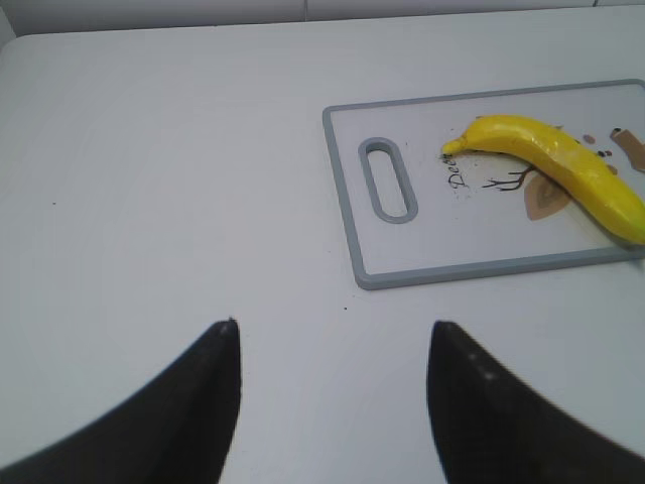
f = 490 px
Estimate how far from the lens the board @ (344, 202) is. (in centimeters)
44.2 cm

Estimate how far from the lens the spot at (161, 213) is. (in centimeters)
44.3 cm

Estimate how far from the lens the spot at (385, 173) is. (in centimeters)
47.0 cm

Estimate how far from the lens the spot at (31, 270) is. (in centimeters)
40.4 cm

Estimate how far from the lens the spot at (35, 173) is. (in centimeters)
47.3 cm

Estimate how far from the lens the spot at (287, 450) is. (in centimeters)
31.7 cm

